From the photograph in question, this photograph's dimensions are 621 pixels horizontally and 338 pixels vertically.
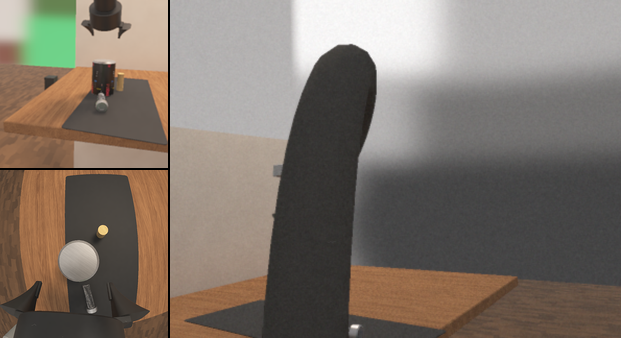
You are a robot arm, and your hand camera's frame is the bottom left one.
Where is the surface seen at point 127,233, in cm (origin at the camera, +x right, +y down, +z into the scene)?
(12.3, -5.7, 28.5)

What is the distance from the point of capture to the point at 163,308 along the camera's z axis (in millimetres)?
283

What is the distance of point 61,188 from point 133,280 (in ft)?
1.171

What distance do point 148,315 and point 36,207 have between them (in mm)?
526

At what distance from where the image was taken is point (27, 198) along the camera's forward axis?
0.302 meters

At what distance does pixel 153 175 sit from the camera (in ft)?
0.893

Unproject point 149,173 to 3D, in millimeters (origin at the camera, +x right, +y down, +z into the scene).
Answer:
(246, -302, 273)

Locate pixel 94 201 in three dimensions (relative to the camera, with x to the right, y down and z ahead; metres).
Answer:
(0.031, -0.151, 0.288)

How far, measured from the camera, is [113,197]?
284 mm

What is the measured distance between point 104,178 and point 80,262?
285 mm

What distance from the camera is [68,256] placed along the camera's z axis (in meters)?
0.185

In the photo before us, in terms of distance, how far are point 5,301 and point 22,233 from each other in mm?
1423

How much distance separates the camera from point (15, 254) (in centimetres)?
109.9

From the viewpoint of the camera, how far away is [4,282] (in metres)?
1.122

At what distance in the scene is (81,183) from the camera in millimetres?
288

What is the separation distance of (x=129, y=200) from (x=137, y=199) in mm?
33

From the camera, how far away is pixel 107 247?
0.949ft
